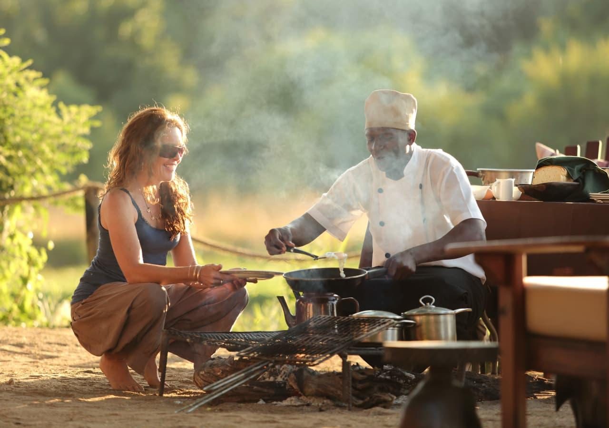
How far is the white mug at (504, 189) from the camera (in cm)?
989.8
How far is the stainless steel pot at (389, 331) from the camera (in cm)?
731.2
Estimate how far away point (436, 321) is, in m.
7.371
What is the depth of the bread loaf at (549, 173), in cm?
965.6
